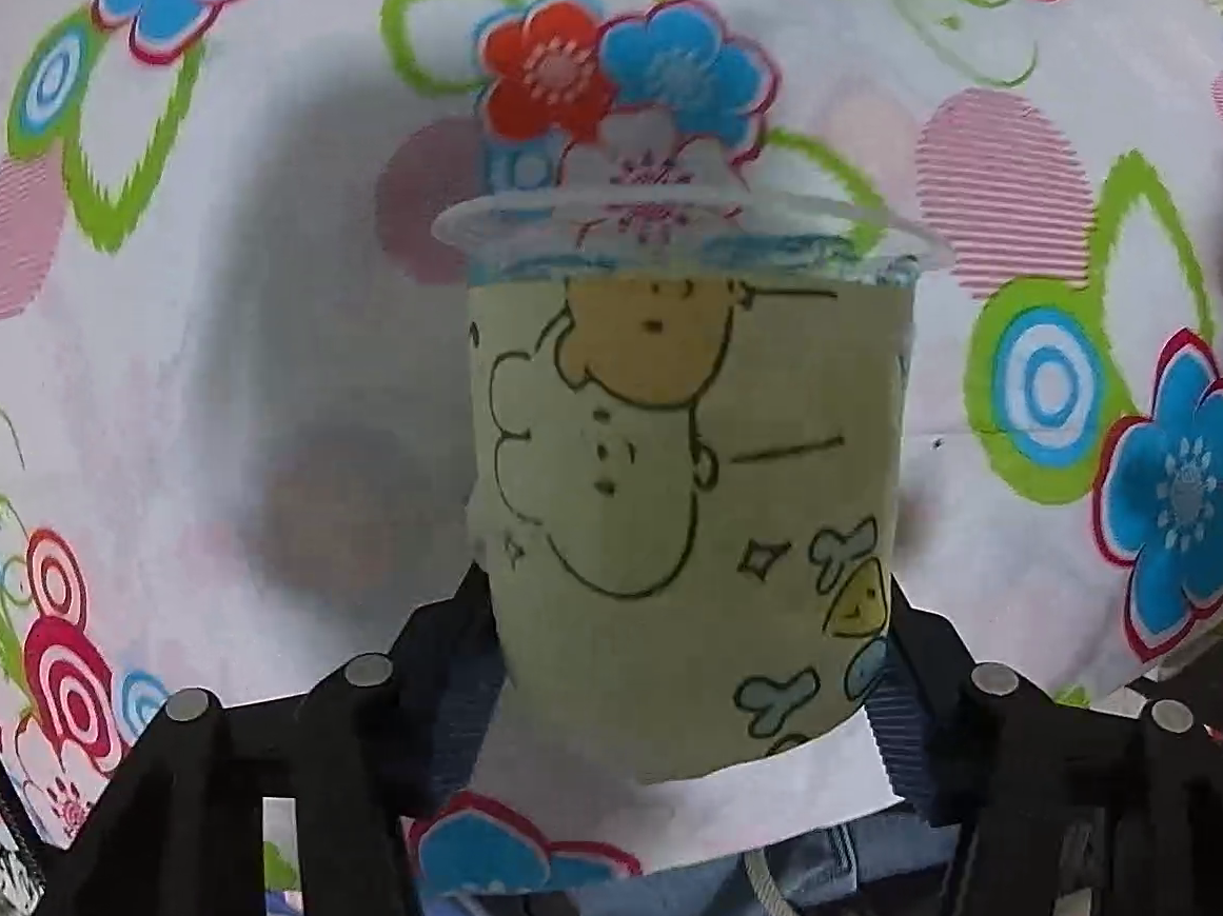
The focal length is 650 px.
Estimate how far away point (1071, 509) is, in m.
0.139
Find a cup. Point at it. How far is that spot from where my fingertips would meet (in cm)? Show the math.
Where the fingertips would meet: pixel (674, 549), depth ~ 13.1 cm
Cup: pixel (689, 364), depth ~ 6.6 cm
Forward = object depth - fingertip depth = 6.6 - 13.1 = -6.5 cm
Right of the fingertips ~ 0.2 cm
Down from the fingertips ~ -3.6 cm
Distance = sqrt(forward**2 + right**2 + down**2) = sqrt((-6.5)**2 + 0.2**2 + (-3.6)**2) = 7.4 cm
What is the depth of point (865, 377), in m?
0.072
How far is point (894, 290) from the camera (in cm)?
7.3
